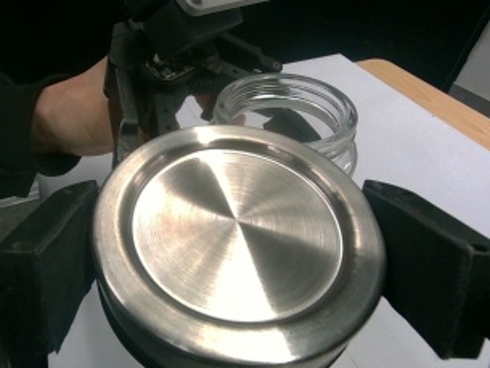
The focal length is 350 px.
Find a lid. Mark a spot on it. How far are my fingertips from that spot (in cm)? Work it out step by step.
Where the fingertips would meet: at (224, 201), depth ~ 11.2 cm
Lid: at (235, 230), depth ~ 8.0 cm
Forward = object depth - fingertip depth = 8.0 - 11.2 = -3.2 cm
Right of the fingertips ~ 0.0 cm
Down from the fingertips ~ 0.5 cm
Distance = sqrt(forward**2 + right**2 + down**2) = sqrt((-3.2)**2 + 0.0**2 + 0.5**2) = 3.2 cm
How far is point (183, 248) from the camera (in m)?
0.08
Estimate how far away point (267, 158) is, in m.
0.09
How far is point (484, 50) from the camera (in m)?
1.71
